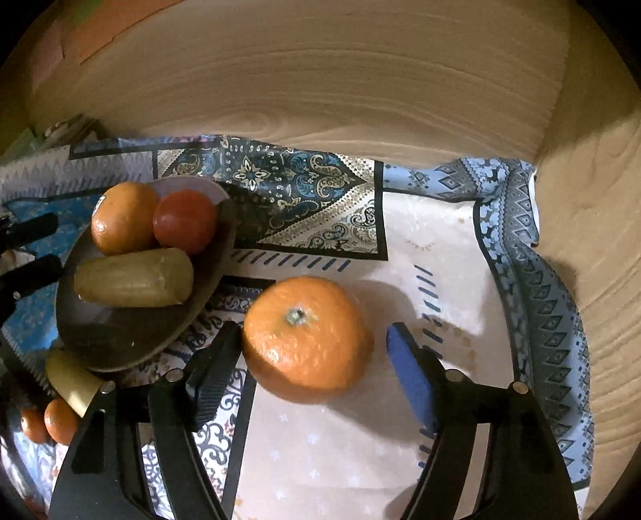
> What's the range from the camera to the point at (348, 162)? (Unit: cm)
The point at (348, 162) lies at roughly 18.1 cm from the camera.
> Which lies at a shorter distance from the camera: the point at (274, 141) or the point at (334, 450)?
Looking at the point at (274, 141) and the point at (334, 450), what sits nearer the lens is the point at (334, 450).
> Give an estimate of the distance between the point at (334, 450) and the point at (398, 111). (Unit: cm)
The vector from the point at (334, 450) to the point at (398, 111) has a length of 24.3 cm.
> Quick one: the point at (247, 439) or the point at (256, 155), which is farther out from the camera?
For the point at (256, 155) versus the point at (247, 439), the deeper object is the point at (256, 155).
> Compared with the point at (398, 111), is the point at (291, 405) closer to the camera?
yes
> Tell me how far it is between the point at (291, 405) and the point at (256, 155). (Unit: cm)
From the point at (291, 405) to the point at (256, 155) it is 19.9 cm.
